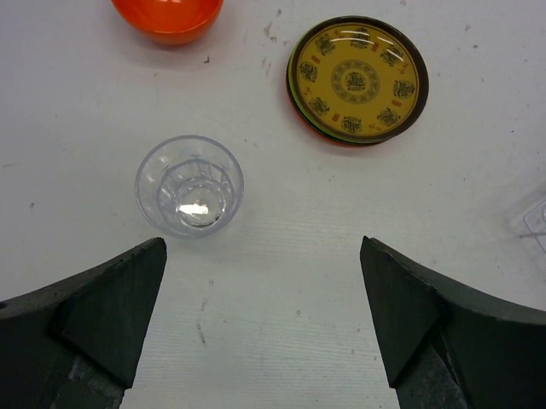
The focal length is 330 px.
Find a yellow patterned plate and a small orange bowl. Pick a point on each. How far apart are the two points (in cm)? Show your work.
Yellow patterned plate: at (357, 77), depth ~ 37.1 cm
Small orange bowl: at (171, 21), depth ~ 36.0 cm
Difference in the image plane ~ 21.2 cm
Depth difference = 37.1 - 36.0 = 1.1 cm
Total distance = sqrt(difference in the image plane**2 + depth difference**2) = sqrt(21.2**2 + 1.1**2) = 21.2 cm
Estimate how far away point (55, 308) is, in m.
0.076
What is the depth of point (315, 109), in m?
0.354
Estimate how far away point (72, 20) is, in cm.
36.5
